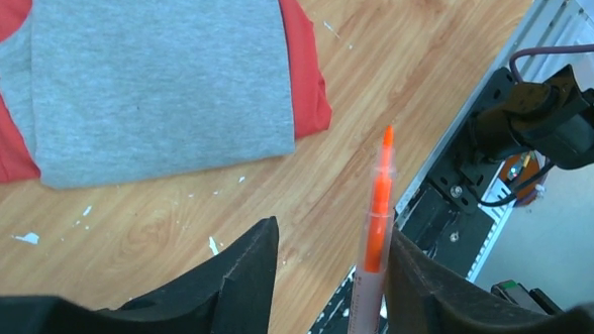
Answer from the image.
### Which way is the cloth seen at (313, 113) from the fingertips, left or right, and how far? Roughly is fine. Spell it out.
left: two centimetres

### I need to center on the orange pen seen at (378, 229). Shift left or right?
right

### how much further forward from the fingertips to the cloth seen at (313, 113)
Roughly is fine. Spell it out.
twenty centimetres

